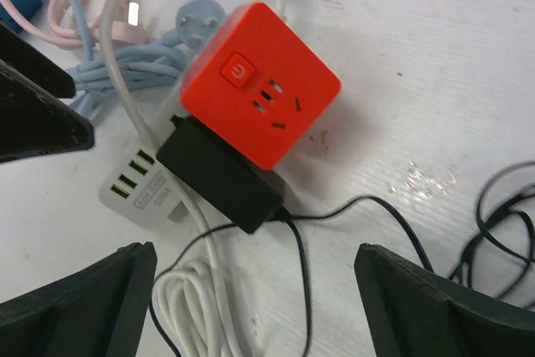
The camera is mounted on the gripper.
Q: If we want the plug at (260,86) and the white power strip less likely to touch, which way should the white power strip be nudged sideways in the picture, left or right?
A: Left.
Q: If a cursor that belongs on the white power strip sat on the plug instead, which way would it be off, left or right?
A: Right.
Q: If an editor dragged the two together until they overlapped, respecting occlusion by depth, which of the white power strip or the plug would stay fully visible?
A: The plug.
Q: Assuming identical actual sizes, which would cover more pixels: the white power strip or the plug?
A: The plug.
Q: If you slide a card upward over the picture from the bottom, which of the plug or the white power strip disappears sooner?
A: The white power strip.
